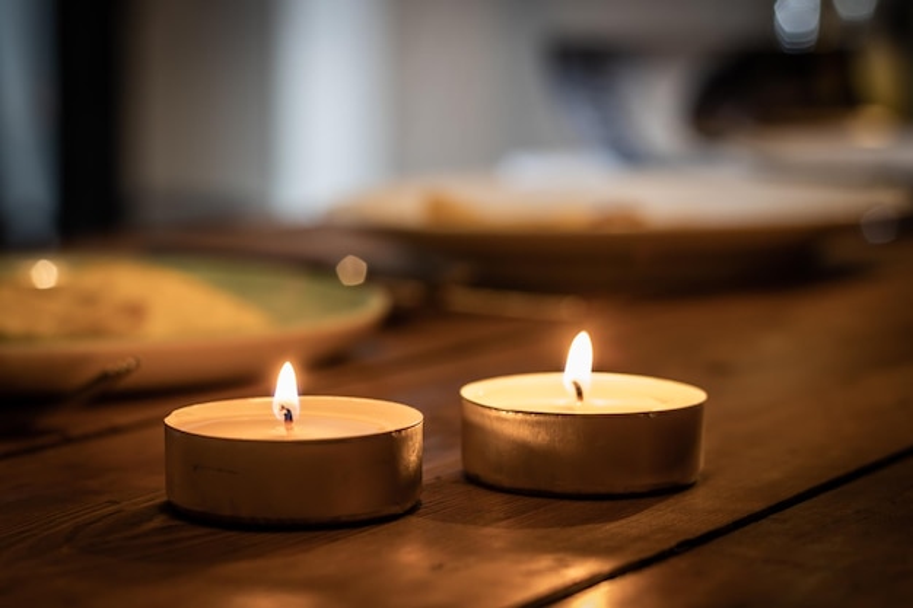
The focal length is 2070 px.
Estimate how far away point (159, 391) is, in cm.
40.8
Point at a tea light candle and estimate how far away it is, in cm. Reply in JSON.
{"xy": [293, 457], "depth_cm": 30.2}
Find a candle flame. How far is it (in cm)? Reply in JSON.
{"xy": [579, 366], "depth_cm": 33.6}
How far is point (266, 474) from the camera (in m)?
0.302
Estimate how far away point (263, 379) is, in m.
0.421
